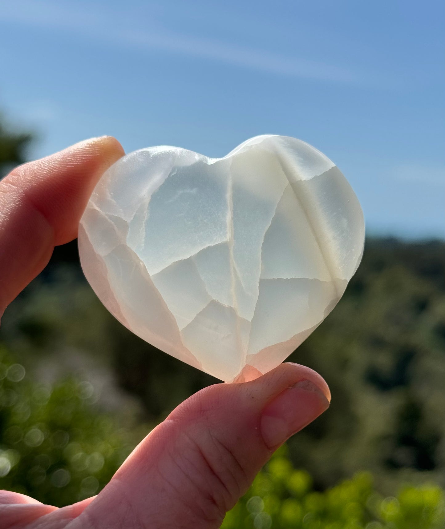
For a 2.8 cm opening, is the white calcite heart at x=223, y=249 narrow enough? no
